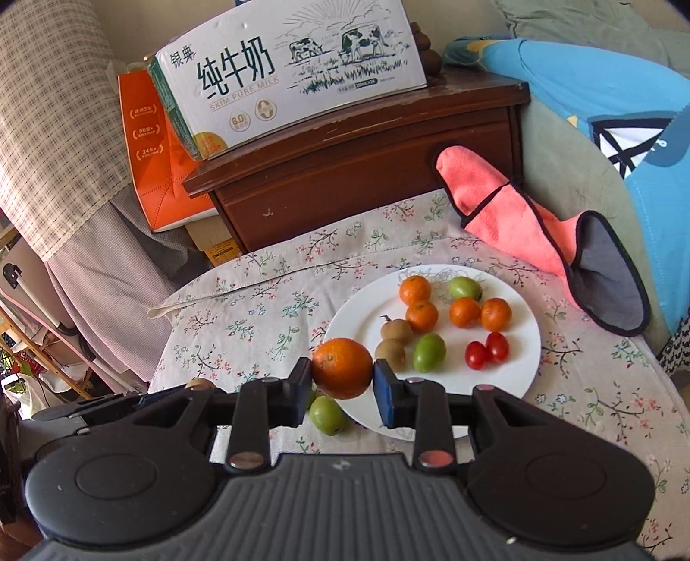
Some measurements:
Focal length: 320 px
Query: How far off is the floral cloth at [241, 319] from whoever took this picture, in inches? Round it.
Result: 16
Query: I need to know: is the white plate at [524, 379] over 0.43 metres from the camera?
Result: No.
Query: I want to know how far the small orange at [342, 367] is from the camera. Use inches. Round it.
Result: 5
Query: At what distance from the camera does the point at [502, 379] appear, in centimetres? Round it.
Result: 23
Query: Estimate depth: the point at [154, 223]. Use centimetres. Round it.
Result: 53
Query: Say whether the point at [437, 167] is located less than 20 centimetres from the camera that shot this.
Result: No.
